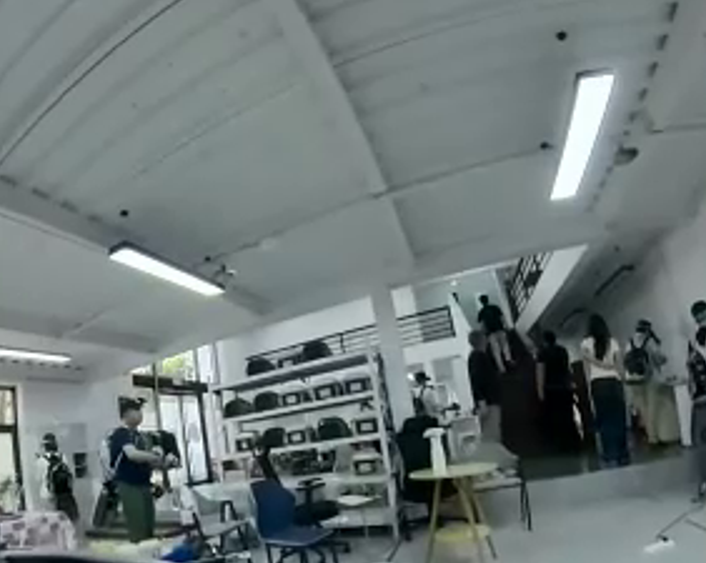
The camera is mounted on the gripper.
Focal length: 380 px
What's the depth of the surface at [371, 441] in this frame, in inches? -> 142.9 in.
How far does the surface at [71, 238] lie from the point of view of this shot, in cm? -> 228.2 cm.
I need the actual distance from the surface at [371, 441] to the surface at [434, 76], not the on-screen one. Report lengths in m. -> 3.134 m.
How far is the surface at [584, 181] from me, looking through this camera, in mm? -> 3375 mm.
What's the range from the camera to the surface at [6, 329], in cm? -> 298.4 cm.
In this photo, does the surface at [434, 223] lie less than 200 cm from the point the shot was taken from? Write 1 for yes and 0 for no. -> 0
